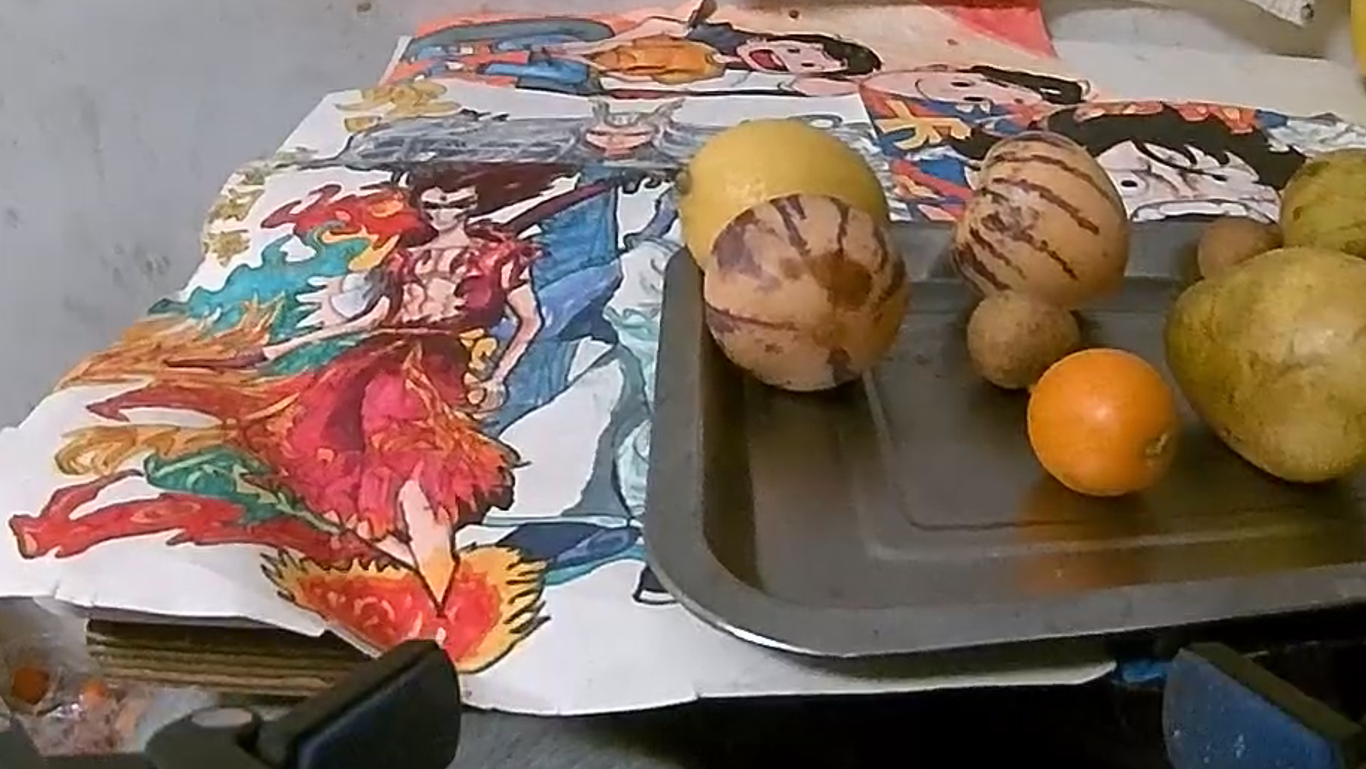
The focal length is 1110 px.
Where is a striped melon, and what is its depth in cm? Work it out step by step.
Location: (1045, 233)
Opposite edges: (968, 203), (1128, 233)
Size in the image = √((1128 − 968)² + (233 − 203)²) = 163 px
Actual size ≈ 4.8 cm
Distance from the camera = focal length × actual size / size in the image = 1110 × 4.8 / 163 = 32.7 cm
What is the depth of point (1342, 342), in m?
0.224
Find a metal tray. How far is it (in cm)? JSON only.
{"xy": [880, 517], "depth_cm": 24.1}
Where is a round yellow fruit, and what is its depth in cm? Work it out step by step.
Location: (765, 159)
Opposite edges: (677, 205), (863, 159)
Size in the image = √((863 − 677)² + (205 − 159)²) = 192 px
Actual size ≈ 5.5 cm
Distance from the camera = focal length × actual size / size in the image = 1110 × 5.5 / 192 = 31.8 cm
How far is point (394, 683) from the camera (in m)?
0.113
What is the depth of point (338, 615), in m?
0.196
